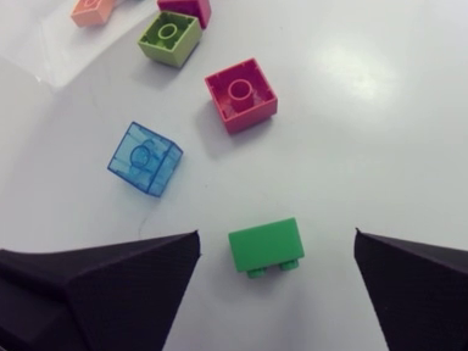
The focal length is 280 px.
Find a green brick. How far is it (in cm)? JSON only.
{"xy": [267, 248], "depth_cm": 12.1}
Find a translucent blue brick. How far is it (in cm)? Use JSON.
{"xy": [145, 159], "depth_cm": 14.0}
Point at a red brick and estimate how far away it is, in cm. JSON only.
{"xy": [241, 94], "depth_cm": 15.7}
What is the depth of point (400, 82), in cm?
17.6
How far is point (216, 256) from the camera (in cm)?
14.9
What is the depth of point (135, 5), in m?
0.19
